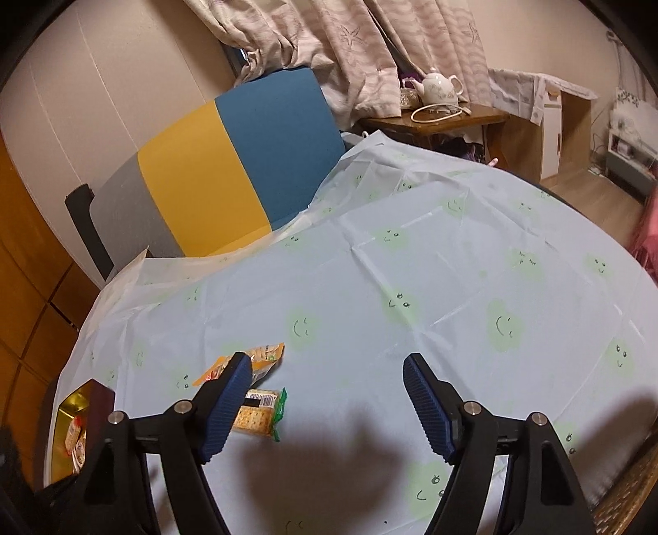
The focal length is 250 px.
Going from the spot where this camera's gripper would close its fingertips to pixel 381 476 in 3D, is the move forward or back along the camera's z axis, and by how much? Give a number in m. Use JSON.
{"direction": "forward", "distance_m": 0.038}

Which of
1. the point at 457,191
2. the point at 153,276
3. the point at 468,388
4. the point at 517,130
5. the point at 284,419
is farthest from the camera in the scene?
the point at 517,130

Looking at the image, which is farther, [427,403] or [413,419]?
[413,419]

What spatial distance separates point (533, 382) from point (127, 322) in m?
0.715

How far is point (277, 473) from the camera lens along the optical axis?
0.191 meters

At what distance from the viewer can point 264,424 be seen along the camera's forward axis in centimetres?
21.8

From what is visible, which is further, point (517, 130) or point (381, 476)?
point (517, 130)

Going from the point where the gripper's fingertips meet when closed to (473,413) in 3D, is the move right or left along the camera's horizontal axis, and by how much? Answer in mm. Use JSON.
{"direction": "right", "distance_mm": 48}

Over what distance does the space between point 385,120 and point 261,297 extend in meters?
0.866

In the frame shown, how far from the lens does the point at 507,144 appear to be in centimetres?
78.0

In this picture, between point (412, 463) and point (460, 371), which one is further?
point (460, 371)

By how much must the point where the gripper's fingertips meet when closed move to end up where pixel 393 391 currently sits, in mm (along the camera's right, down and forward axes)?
(62, 63, 91)

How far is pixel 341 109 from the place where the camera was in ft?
2.774

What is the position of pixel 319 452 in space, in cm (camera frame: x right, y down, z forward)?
(-0.7, 15.4, 20.0)

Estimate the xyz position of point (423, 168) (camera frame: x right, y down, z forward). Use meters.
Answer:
(0.222, -0.271, 0.503)

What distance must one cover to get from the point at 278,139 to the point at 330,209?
1.182ft

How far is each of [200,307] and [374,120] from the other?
3.080ft

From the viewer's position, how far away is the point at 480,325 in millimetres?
231

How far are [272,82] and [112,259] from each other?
1.003m

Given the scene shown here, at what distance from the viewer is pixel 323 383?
24.8cm

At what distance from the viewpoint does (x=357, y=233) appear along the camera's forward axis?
398 mm

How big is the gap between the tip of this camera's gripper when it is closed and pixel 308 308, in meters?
0.197

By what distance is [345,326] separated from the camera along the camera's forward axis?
0.946 feet

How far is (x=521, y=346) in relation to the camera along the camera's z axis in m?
0.197

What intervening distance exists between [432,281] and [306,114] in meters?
0.798

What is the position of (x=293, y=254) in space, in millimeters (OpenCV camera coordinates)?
(-55, -54, 413)

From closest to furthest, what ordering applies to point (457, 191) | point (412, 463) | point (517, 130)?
1. point (412, 463)
2. point (457, 191)
3. point (517, 130)
